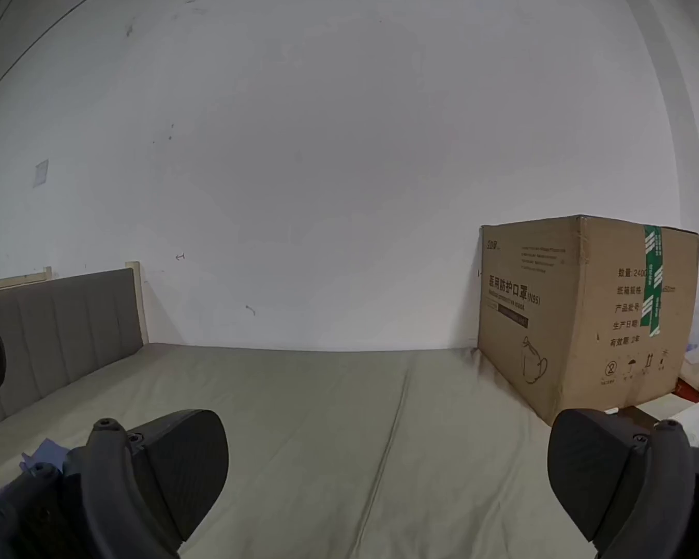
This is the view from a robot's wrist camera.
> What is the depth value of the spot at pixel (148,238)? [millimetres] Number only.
1160
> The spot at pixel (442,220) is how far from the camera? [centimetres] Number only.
106.7
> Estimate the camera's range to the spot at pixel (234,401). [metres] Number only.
0.737
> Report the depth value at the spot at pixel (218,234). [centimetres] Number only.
113.5
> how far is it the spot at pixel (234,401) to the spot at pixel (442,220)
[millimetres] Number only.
940
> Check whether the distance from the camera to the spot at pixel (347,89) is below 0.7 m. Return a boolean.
False
